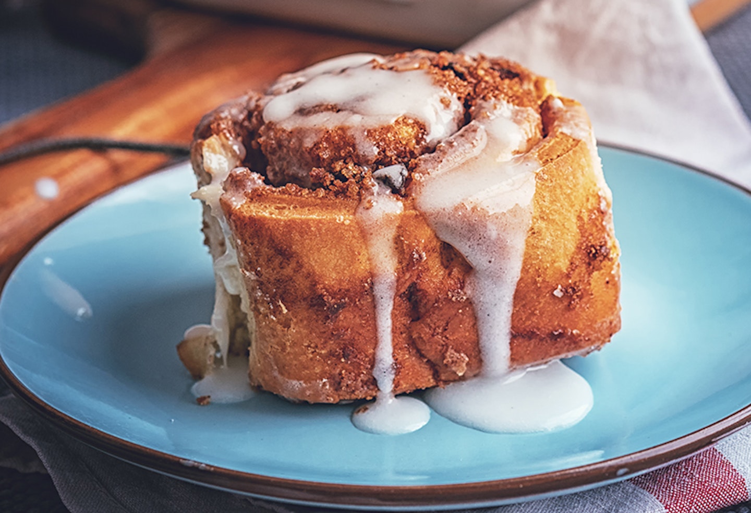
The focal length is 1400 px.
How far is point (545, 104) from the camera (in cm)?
32.2
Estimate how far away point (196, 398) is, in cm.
31.5
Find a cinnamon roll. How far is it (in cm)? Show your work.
Pixel: (402, 227)
Opposite edges: (204, 234), (610, 218)
Size in pixels = √((610 − 204)² + (234 − 218)²) = 406 px
Real size ≈ 8.8 cm
Distance from the camera = focal length × real size / size in pixels = 1400 × 8.8 / 406 = 30.3 cm
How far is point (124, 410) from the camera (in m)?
0.307
